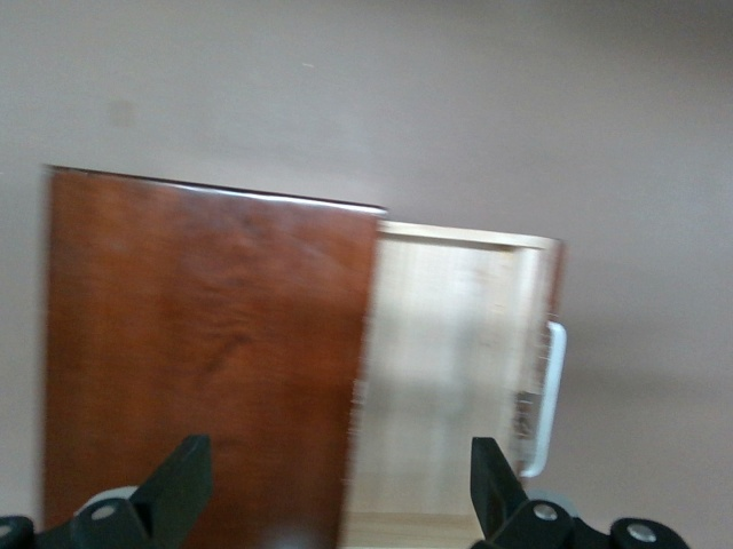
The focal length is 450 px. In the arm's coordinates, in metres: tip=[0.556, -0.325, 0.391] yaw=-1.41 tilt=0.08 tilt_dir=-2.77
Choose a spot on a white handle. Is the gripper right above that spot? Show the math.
White handle: at (558, 336)
Spot straight below the gripper: (352, 318)
Gap right in the picture: about 0.185 m
Gap up in the picture: about -0.034 m
Picture right, in the arm's axes = (cos(yaw), sin(yaw)) = (cos(-1.41), sin(-1.41)) = (0.160, -0.987)
Picture up, in the arm's axes = (-sin(yaw), cos(yaw)) = (0.987, 0.160)
Move = gap right * picture right + gap up * picture up = 0.185 * (0.160, -0.987) + (-0.034) * (0.987, 0.160) = (-0.004, -0.188) m
Target = tip + move = (0.556, -0.325) + (-0.004, -0.188) = (0.552, -0.513) m
Distance to move = sqrt((-0.004)^2 + (-0.188)^2) = 0.188 m
Lined up (within 0.02 m)? 0.188 >= 0.02, so no
